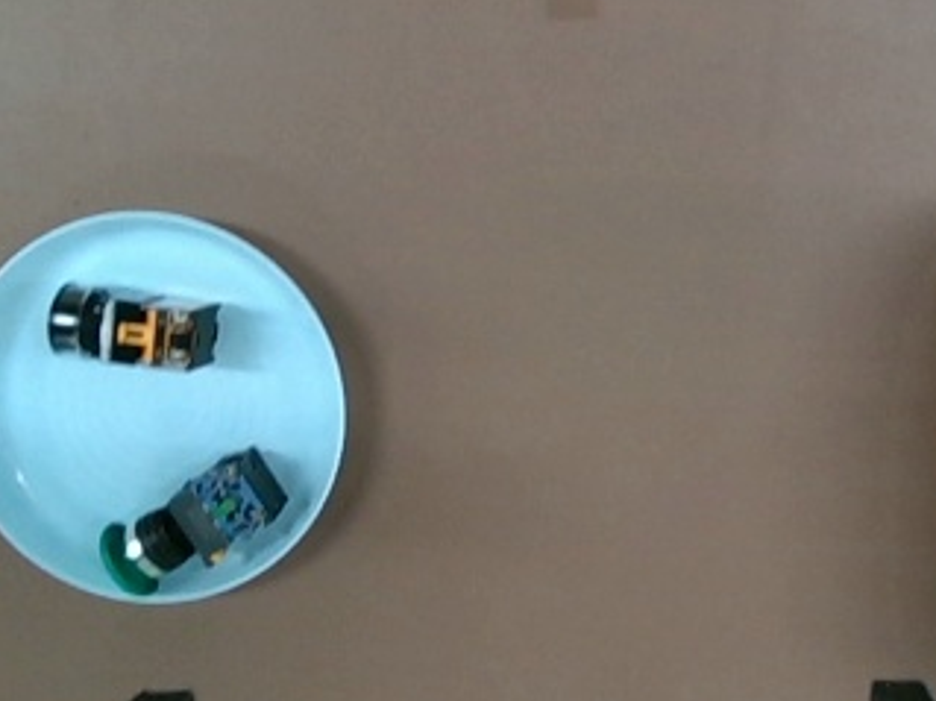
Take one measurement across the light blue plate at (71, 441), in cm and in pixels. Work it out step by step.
Physical size ~ 18.7 cm
Opposite edges: (58, 229), (236, 586)
Size in pixels = sqrt((236 - 58)**2 + (586 - 229)**2) = 399 px
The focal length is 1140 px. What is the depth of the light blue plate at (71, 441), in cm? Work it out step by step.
Distance from the camera = focal length * physical size / size in pixels = 1140 * 18.7 / 399 = 53.4 cm
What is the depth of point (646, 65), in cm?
52.6
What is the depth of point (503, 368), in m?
0.543
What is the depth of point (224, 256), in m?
0.533
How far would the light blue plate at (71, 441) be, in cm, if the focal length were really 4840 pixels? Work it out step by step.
Distance from the camera = focal length * physical size / size in pixels = 4840 * 18.7 / 399 = 226.8 cm
